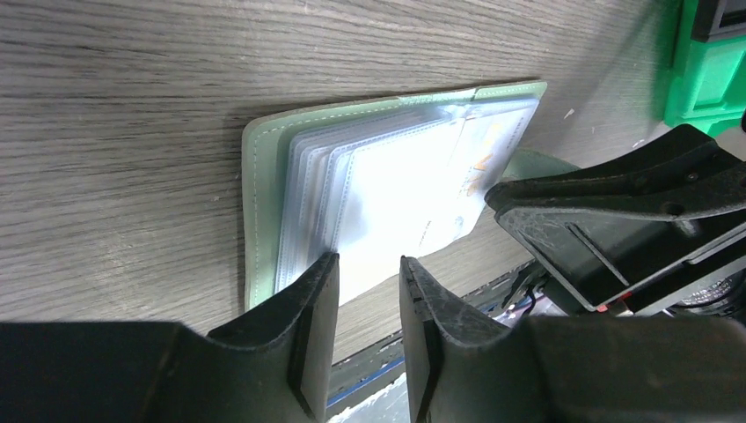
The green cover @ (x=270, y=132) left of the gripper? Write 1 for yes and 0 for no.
1

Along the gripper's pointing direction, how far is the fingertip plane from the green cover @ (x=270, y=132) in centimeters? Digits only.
0.8

